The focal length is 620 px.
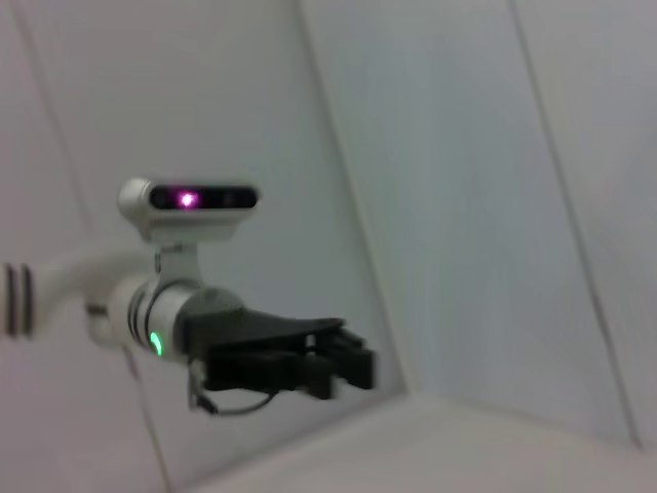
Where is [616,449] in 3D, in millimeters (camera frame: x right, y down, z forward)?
(294, 211, 657)

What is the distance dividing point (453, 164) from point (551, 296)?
19.9 cm

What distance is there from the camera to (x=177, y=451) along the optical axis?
33.69 inches

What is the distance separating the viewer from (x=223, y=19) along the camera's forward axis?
0.907 metres

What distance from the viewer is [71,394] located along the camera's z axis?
79.8cm

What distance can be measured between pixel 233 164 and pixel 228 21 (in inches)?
8.22

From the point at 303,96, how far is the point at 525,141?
1.336ft

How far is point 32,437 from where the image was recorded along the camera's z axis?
776 mm

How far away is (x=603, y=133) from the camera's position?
600 mm

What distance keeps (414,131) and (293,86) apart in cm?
23.9

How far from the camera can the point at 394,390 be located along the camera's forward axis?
98.1cm

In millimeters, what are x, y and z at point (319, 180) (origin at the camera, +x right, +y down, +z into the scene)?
(-25, -107, 977)

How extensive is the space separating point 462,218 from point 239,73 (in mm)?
395

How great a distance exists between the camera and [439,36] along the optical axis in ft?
2.410

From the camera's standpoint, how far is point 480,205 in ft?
2.480

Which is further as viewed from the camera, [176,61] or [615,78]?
[176,61]

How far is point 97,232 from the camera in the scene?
0.818 m

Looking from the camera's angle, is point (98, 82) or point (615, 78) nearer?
point (615, 78)

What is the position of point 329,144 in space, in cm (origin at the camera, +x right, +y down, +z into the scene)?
(-1.0, -16.4, 98.1)

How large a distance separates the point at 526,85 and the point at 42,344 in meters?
0.649

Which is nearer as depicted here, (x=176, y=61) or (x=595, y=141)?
(x=595, y=141)
